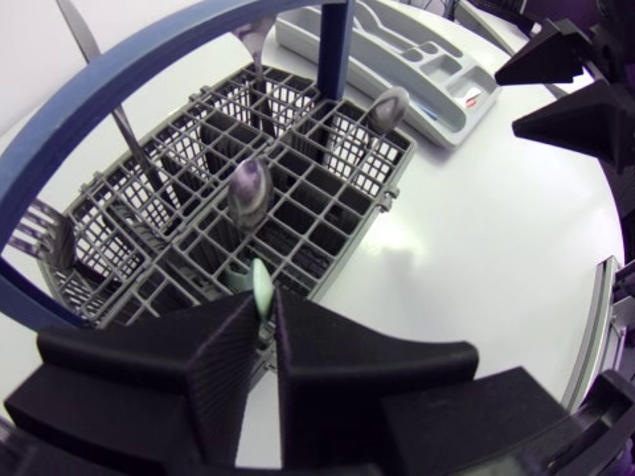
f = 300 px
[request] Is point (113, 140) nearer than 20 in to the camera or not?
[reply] Yep.
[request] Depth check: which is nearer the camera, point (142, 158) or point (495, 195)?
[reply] Point (142, 158).
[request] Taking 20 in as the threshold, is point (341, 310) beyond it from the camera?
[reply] Nope.
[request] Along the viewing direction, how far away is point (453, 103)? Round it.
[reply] 14 in.
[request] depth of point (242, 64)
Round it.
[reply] 16 in.
